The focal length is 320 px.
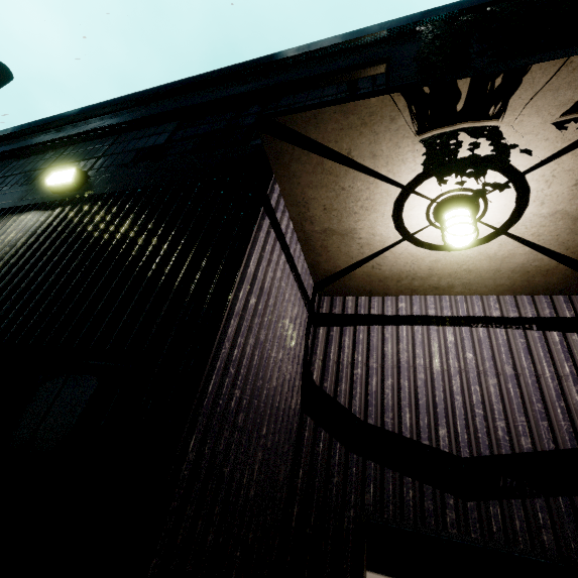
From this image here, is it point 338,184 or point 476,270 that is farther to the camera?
point 476,270

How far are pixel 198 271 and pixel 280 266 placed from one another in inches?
36.0

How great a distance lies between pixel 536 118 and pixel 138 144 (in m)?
4.84

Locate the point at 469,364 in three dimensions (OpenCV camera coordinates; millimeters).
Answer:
(1891, 789, 3444)

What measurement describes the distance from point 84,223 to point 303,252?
2431 millimetres

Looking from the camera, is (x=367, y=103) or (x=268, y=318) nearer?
(x=367, y=103)

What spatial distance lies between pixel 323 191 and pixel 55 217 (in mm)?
3149

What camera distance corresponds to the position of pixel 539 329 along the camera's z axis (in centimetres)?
346

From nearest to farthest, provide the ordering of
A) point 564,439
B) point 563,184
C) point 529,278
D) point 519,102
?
1. point 519,102
2. point 563,184
3. point 564,439
4. point 529,278

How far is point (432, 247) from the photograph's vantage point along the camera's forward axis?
3.37m

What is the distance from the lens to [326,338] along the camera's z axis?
4083 millimetres

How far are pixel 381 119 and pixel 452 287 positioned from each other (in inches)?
89.3

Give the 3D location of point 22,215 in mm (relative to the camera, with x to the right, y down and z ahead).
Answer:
(-3403, -943, 4037)

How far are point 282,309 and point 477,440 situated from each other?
2.15m

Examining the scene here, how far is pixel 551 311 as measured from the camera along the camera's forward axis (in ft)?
11.6

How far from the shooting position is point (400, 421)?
331cm

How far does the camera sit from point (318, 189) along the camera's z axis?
3024mm

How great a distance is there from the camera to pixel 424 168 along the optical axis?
2296 mm

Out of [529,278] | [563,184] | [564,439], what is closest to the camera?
[563,184]

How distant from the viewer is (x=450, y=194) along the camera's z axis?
9.24 ft

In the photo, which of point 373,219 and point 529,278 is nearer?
point 373,219

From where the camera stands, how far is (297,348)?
141 inches

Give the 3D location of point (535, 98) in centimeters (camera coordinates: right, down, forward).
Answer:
(162, -126, 212)
